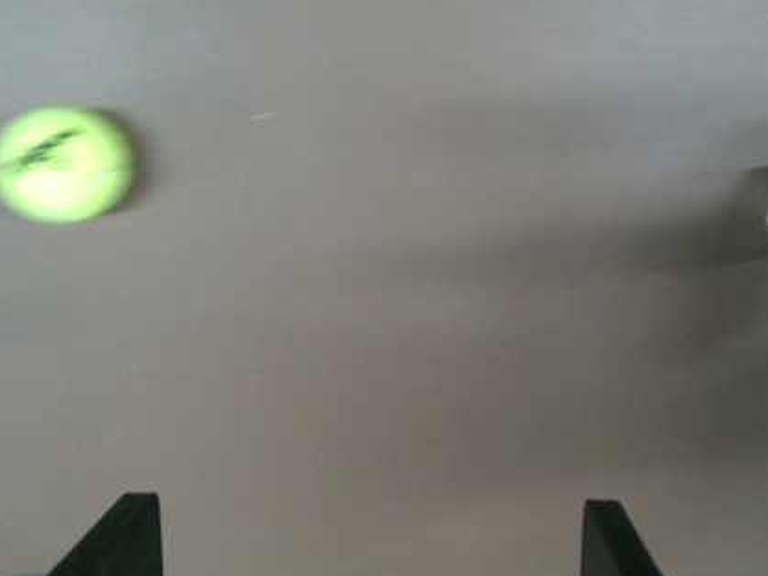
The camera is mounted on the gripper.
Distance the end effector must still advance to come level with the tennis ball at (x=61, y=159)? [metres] 0.249 m
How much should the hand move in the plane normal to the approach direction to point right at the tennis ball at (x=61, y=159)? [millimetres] 192 mm left and 102 mm up
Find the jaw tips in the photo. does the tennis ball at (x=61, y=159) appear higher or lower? higher
